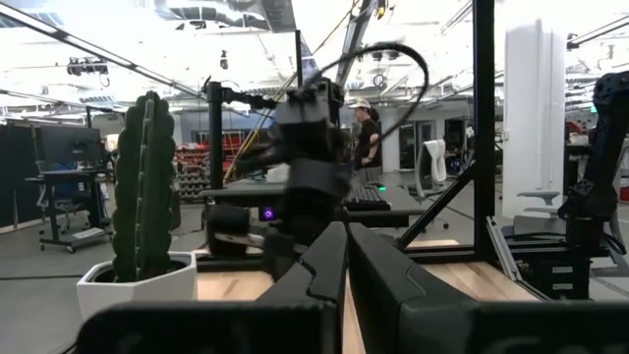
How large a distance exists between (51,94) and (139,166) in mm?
5854

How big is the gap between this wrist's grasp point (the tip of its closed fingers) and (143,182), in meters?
0.35

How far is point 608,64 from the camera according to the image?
436.5 cm

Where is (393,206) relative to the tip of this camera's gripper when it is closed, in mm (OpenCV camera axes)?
(262, 73, 1027)

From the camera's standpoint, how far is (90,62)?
453.3 cm

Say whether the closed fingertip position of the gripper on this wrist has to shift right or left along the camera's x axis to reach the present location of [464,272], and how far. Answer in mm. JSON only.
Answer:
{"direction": "right", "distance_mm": 320}

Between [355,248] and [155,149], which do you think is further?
[155,149]

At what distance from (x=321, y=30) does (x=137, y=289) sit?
4005 mm

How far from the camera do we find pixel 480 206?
2.506 ft

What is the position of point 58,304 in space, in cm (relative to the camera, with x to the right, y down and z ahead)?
(-189.6, 90.9, 230.5)

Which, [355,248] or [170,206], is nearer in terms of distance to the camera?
[355,248]

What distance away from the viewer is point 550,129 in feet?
10.41

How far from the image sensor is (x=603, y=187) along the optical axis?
2.454ft

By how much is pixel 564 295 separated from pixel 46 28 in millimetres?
4800

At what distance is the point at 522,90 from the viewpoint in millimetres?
3223

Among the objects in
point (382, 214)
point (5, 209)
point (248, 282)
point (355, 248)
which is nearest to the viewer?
point (355, 248)

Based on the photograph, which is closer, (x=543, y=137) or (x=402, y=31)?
(x=543, y=137)

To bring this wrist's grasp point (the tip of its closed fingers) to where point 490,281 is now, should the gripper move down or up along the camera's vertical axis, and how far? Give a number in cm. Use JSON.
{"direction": "down", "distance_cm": 19.4}

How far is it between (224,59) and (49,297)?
353.2 cm

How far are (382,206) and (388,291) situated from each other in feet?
3.54

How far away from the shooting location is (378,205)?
1121mm

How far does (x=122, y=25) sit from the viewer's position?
376.6 centimetres

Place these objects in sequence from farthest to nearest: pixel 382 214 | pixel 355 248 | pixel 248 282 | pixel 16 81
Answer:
pixel 16 81
pixel 382 214
pixel 248 282
pixel 355 248

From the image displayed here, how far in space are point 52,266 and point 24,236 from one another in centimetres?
156.4

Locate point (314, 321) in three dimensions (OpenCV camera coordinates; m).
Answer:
(0.000, 0.016, 0.036)

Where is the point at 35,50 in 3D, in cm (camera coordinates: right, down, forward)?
(-384.8, -176.9, 430.8)

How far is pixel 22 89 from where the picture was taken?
4.52 m
